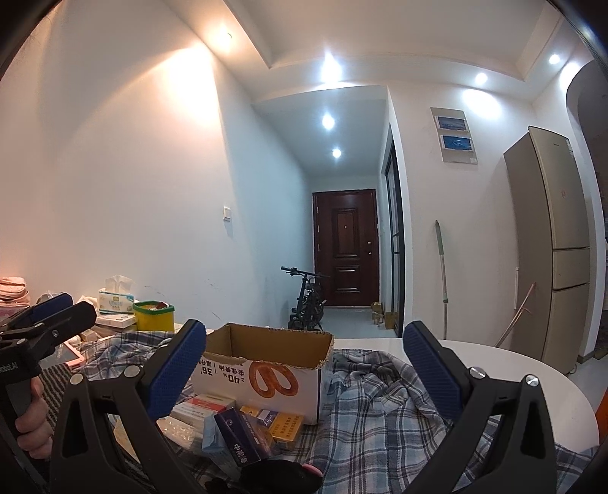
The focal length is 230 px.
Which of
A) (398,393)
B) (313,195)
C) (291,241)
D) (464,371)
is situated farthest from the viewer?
(313,195)

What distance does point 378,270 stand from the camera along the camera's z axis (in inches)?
159.86

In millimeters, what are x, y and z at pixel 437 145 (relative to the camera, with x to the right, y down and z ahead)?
(1016, -819, 1412)

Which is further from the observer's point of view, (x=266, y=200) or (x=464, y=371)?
(x=266, y=200)

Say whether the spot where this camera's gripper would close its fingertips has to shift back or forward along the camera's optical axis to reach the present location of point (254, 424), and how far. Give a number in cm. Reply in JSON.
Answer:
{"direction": "forward", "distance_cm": 3.3}

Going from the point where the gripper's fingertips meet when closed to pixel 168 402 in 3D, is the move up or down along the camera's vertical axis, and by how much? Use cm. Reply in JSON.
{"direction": "down", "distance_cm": 2.1}

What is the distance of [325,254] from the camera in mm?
4310

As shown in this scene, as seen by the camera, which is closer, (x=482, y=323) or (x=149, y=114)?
(x=149, y=114)

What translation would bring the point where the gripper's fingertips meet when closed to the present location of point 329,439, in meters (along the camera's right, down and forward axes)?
(0.027, 0.164, 0.063)

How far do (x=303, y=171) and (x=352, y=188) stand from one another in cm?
101.5

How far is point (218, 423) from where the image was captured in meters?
0.141

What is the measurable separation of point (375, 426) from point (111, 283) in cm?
75.6

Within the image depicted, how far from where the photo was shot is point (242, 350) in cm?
41.7

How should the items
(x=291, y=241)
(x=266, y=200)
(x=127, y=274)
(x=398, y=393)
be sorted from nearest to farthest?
(x=398, y=393) < (x=127, y=274) < (x=266, y=200) < (x=291, y=241)

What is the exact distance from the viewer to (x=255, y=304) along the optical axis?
6.409 feet

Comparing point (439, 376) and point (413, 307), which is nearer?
point (439, 376)

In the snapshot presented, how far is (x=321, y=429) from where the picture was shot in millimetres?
212

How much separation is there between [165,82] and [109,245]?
891 millimetres

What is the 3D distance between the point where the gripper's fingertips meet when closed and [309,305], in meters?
2.463

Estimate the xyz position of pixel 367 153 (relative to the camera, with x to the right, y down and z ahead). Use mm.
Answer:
(936, -1463, 3108)

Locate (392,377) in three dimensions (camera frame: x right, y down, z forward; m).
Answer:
(0.152, 0.210, 0.336)

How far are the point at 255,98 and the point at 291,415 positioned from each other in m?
2.316

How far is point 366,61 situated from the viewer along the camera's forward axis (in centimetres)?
132.7

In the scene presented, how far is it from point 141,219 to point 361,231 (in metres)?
3.761

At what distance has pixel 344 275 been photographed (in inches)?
165.94

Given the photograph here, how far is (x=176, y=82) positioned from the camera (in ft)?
2.985

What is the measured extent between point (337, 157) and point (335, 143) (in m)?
0.508
